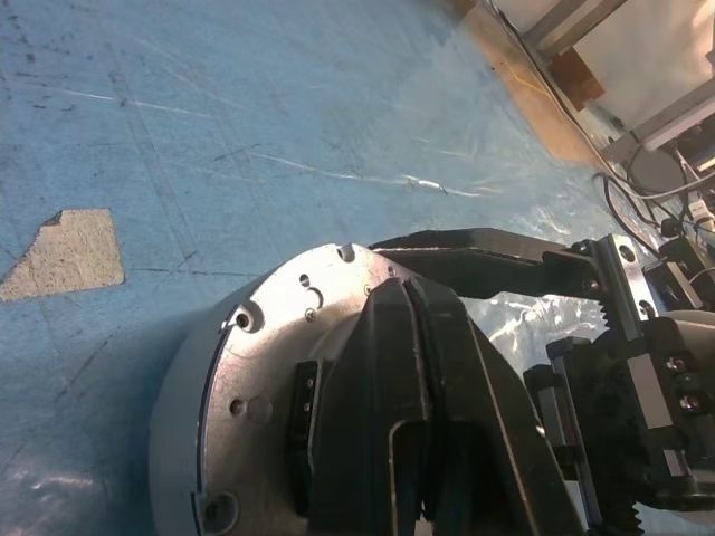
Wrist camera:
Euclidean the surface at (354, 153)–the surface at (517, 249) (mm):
127
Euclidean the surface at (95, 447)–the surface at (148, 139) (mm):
101
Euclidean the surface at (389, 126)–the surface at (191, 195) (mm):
163
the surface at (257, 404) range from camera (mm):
89
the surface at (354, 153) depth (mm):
236
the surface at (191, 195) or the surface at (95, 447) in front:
surface at (95, 447)
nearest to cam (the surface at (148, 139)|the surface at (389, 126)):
surface at (148, 139)
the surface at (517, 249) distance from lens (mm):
134
